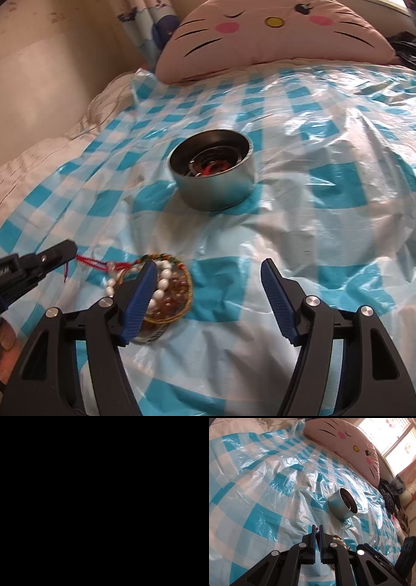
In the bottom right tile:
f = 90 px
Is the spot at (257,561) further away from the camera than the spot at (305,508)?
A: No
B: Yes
A
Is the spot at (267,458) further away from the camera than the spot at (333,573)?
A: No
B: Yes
B
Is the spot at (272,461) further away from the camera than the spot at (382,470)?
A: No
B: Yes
A
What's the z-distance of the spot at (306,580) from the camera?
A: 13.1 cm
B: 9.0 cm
B
